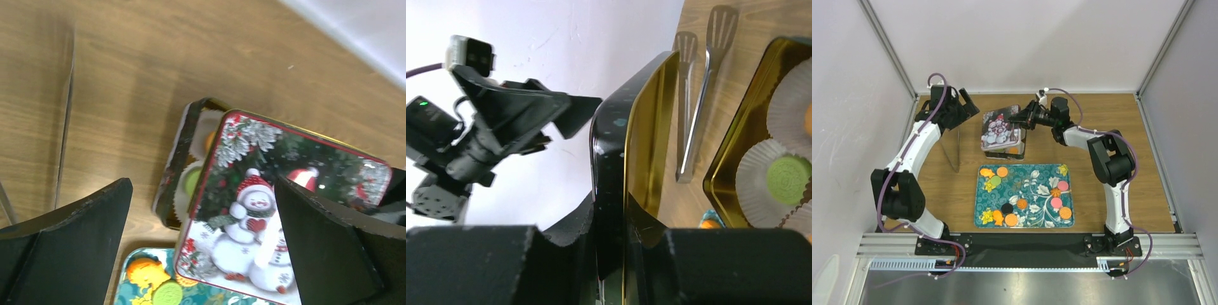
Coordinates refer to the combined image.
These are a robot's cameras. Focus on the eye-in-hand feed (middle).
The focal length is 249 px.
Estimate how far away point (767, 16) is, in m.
0.274
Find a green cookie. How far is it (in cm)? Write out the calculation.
Pixel: (786, 175)
Edges: (777, 201), (796, 155)
Apparent size = sqrt((796 - 777)^2 + (201 - 155)^2) = 50 px
Real size ≈ 4.4 cm
Distance = focal length * real size / apparent size = 249 * 4.4 / 50 = 21.9 cm
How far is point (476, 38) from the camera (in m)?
0.578
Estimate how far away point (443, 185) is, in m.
0.343
